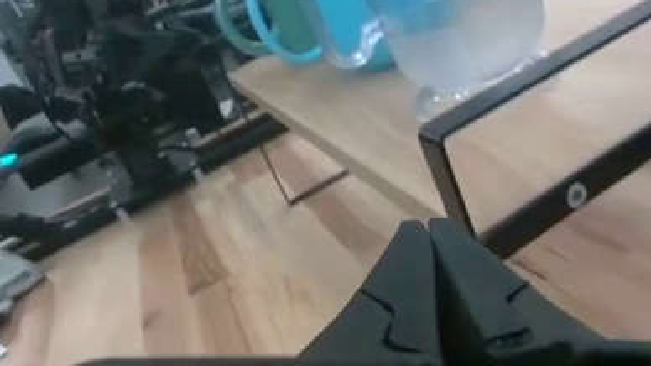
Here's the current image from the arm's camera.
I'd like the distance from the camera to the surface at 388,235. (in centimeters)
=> approximately 44.5 centimeters
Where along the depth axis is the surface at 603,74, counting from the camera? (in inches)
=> approximately 7.7 inches
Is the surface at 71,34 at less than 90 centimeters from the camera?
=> yes
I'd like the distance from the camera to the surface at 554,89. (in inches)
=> approximately 8.0 inches
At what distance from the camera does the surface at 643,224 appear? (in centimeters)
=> approximately 33.4 centimeters
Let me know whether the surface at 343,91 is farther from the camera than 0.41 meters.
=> no
